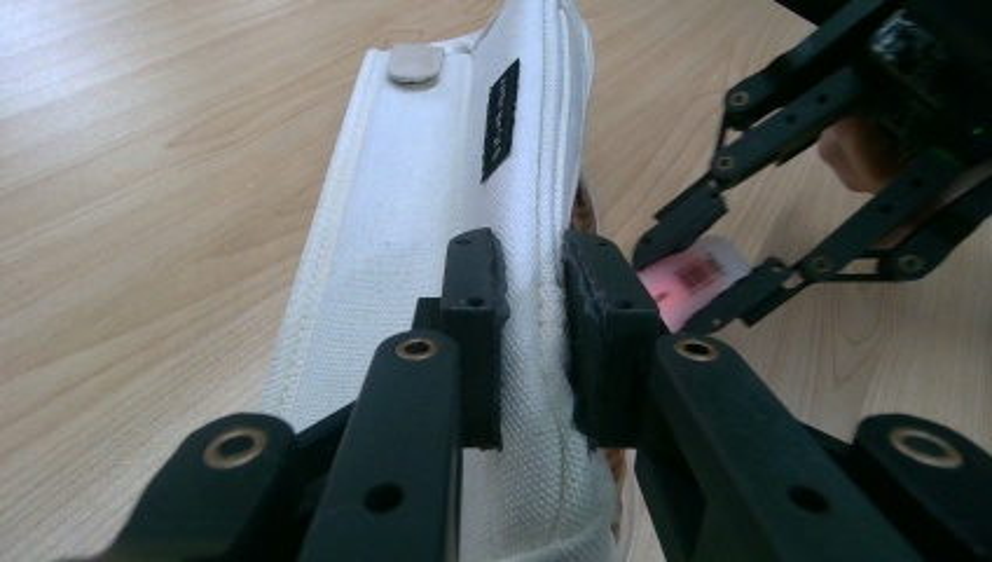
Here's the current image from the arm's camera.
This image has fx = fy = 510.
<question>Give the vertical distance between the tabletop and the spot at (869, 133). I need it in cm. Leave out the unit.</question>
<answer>8.7</answer>
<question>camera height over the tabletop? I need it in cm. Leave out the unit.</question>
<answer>17.3</answer>
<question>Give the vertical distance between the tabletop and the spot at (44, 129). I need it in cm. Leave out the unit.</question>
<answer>0.0</answer>
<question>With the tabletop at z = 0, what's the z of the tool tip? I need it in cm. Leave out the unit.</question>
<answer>8.4</answer>
